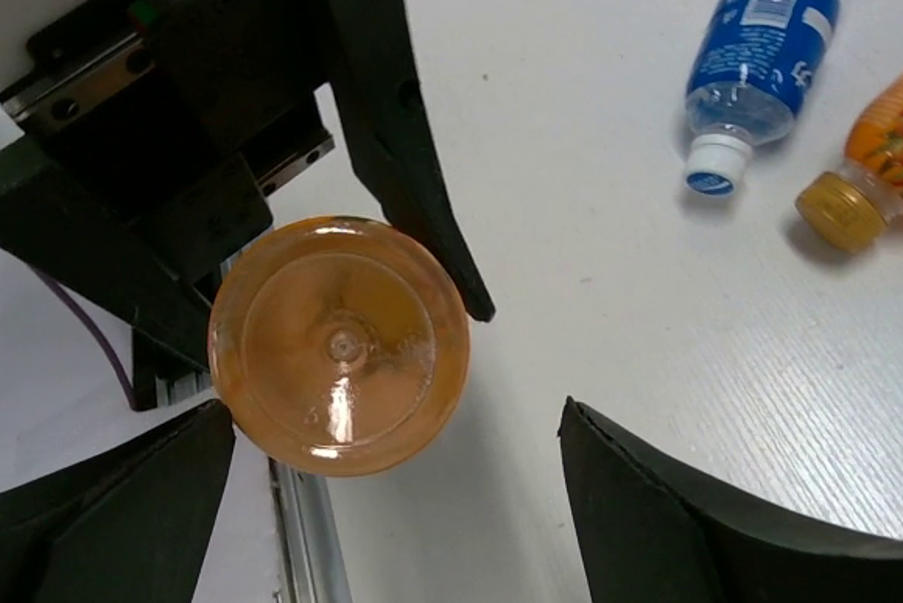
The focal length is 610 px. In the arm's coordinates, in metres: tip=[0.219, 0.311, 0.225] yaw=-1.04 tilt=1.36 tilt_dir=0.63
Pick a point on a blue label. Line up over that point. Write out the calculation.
Blue label: pixel (772, 24)
Going straight down, the gripper lands at: (396, 413)
Error right in the image ≈ 0.142 m
Error up in the image ≈ 0.234 m
Image right, in the arm's axes = (cos(yaw), sin(yaw)) = (cos(-1.04), sin(-1.04)) = (0.506, -0.862)
Image up, in the arm's axes = (-sin(yaw), cos(yaw)) = (0.862, 0.506)
Move = error right · image right + error up · image up = 0.142 · (0.506, -0.862) + 0.234 · (0.862, 0.506) = (0.274, -0.004) m
New position = tip + move = (0.219, 0.311) + (0.274, -0.004) = (0.493, 0.307) m
Distance to move = √(0.274² + (-0.004)²) = 0.274 m
Lined up before moving (within 0.02 m)? 0.274 ≥ 0.02, so no
